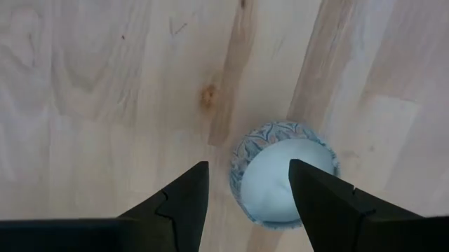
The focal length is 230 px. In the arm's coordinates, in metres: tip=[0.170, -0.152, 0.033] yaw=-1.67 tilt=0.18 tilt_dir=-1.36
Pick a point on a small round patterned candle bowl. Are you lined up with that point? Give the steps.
Small round patterned candle bowl: at (283, 141)
Spot straight below the gripper: (235, 147)
Gap right in the picture ≈ 0.023 m
Gap up in the picture ≈ 0.007 m
Picture right, in the arm's axes = (cos(yaw), sin(yaw)) = (cos(-1.67), sin(-1.67)) = (-0.099, -0.995)
Picture up, in the arm's axes = (-sin(yaw), cos(yaw)) = (0.995, -0.099)
Move = gap right · picture right + gap up · picture up = 0.023 · (-0.099, -0.995) + 0.007 · (0.995, -0.099) = (0.005, -0.024) m
New position = tip + move = (0.170, -0.152) + (0.005, -0.024) = (0.175, -0.176) m
Length of the move = √(0.005² + (-0.024)²) = 0.025 m
Lined up (within 0.02 m)? 0.025 ≥ 0.02, so no
